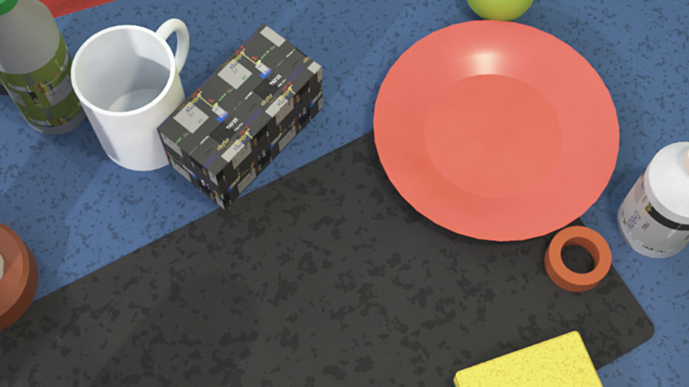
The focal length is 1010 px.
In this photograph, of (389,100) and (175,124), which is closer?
(175,124)

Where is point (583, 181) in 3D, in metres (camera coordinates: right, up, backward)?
(0.201, 0.010, -0.855)

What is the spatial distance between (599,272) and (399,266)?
162 millimetres

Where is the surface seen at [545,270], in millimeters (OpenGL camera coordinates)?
(167, -64, -840)

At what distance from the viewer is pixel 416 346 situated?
81.4cm

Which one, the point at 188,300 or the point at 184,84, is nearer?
the point at 188,300

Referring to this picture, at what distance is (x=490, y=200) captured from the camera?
858mm

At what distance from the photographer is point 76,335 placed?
2.674 ft

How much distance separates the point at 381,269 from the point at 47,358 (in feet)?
0.912

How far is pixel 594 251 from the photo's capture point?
2.748 feet

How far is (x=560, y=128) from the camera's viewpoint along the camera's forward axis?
2.906ft

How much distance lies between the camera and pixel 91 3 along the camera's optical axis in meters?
1.727

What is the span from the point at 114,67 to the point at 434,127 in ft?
0.910

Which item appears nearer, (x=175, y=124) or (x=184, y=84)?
(x=175, y=124)

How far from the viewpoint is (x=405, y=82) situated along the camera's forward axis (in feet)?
2.914

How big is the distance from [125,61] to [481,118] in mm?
310

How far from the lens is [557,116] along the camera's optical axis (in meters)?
0.890
